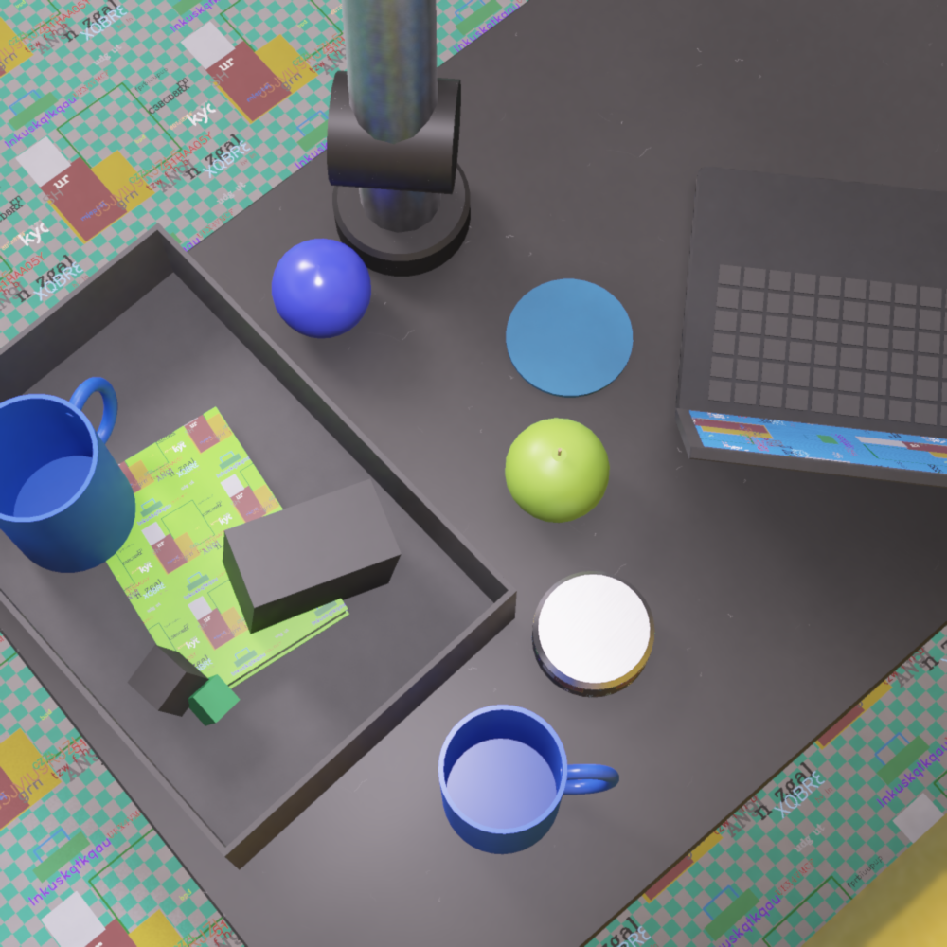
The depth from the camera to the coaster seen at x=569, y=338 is 1.35m.
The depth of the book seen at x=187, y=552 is 1.28m.
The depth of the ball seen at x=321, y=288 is 1.29m.
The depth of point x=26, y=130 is 2.12m.
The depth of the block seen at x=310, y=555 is 1.20m.
